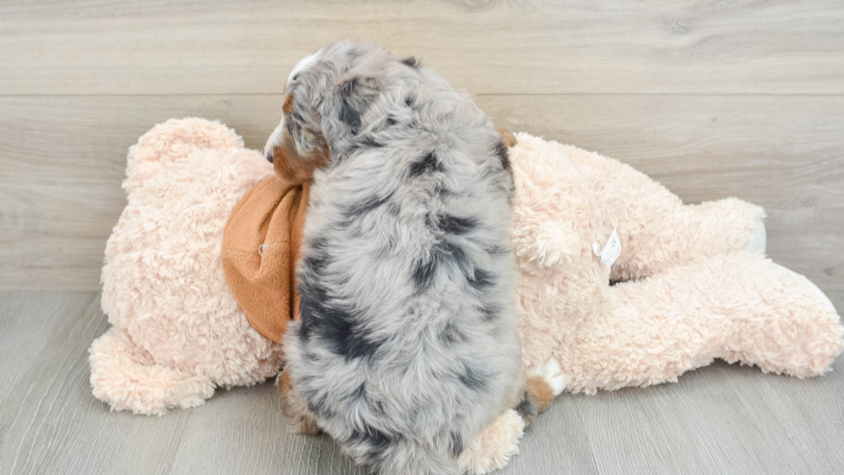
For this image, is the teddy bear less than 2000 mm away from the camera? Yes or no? yes
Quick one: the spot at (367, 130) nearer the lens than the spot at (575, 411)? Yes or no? yes
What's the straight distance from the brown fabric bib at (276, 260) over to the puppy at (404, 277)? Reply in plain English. Close to 123 mm.
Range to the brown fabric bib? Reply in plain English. About 651 mm.
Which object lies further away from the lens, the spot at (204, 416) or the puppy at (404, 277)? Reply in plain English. I'd go with the spot at (204, 416).
